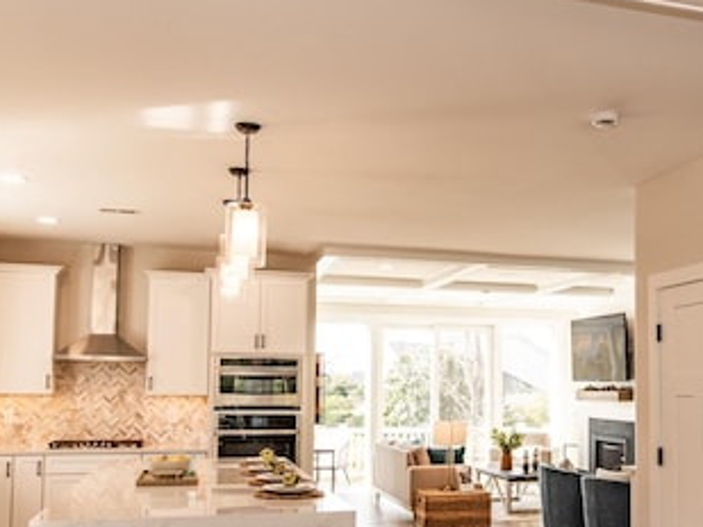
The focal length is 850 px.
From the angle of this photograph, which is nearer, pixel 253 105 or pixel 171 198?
pixel 253 105

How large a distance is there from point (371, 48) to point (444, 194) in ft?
7.62

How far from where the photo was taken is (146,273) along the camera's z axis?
789 centimetres

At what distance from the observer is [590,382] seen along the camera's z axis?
1182 cm

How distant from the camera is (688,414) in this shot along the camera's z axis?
4483 millimetres

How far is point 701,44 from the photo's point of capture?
3081 mm

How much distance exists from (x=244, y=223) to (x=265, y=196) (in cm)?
171

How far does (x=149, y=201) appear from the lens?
6066 mm

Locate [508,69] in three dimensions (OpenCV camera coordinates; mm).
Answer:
(627, -765, 3391)

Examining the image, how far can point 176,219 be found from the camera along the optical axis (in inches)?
264

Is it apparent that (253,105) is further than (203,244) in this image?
No

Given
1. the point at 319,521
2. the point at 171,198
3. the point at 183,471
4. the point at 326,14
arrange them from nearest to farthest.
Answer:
the point at 326,14
the point at 319,521
the point at 183,471
the point at 171,198

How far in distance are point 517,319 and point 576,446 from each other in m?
2.16

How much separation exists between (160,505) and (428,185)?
2.50m

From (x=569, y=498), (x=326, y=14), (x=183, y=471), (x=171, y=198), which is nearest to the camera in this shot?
(x=326, y=14)

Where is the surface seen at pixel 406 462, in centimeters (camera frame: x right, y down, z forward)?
(61, 221, 928)

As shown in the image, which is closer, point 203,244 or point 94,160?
point 94,160

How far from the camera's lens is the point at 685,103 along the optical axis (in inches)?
145

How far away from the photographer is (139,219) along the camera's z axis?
22.2 feet

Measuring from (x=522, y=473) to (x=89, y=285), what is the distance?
4.99m

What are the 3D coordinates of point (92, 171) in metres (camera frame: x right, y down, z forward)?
(-1.50, -0.53, 5.31)

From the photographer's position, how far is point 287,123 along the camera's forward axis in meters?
4.22

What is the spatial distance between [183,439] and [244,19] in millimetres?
5457
